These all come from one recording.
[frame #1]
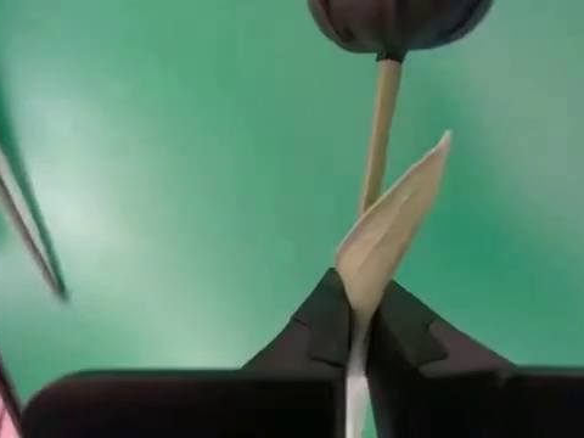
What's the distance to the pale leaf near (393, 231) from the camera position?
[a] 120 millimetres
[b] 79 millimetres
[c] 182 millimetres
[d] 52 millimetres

[b] 79 millimetres

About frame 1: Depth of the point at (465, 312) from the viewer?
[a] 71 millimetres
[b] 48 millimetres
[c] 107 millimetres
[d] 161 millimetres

[d] 161 millimetres

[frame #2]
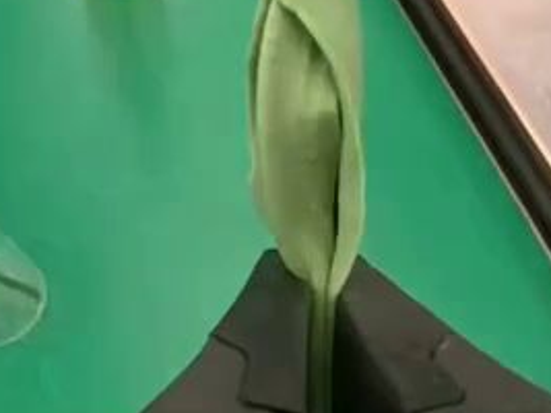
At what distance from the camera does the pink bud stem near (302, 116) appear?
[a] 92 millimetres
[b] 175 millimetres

[a] 92 millimetres

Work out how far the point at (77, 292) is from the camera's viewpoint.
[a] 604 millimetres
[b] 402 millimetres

[b] 402 millimetres

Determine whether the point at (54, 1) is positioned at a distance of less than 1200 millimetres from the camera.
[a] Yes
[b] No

[a] Yes

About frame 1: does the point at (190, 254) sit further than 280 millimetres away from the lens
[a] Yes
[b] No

[b] No

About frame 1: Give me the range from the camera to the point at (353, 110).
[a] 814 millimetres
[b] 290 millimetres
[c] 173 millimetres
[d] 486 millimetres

[c] 173 millimetres

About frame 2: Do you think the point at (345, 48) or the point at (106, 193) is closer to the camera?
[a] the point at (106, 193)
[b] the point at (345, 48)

[b] the point at (345, 48)

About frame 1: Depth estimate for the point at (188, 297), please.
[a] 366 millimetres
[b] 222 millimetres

[b] 222 millimetres

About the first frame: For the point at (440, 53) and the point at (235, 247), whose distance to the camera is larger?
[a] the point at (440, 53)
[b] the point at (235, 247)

[b] the point at (235, 247)

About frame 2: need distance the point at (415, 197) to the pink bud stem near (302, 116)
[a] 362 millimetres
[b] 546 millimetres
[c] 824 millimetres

[a] 362 millimetres

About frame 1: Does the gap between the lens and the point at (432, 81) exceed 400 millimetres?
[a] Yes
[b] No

[b] No

